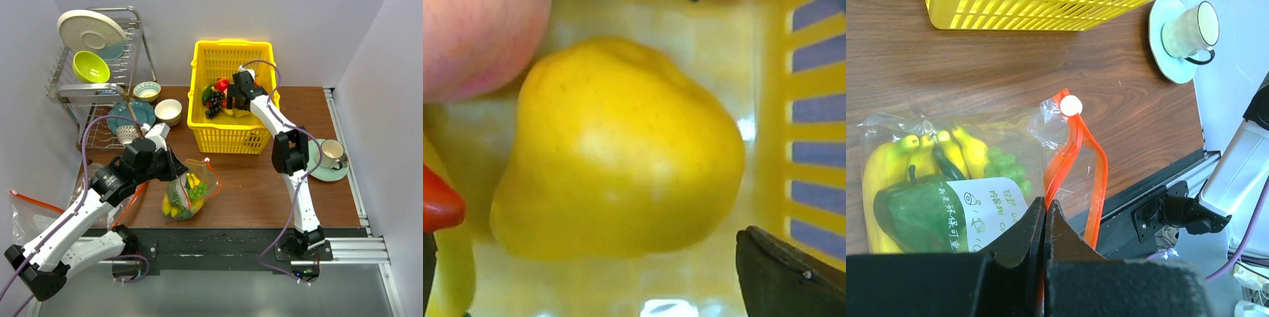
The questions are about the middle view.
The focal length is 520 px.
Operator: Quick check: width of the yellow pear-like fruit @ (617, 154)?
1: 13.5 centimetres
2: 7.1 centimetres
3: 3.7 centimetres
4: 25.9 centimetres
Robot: 2
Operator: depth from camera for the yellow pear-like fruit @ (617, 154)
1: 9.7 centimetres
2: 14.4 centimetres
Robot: 2
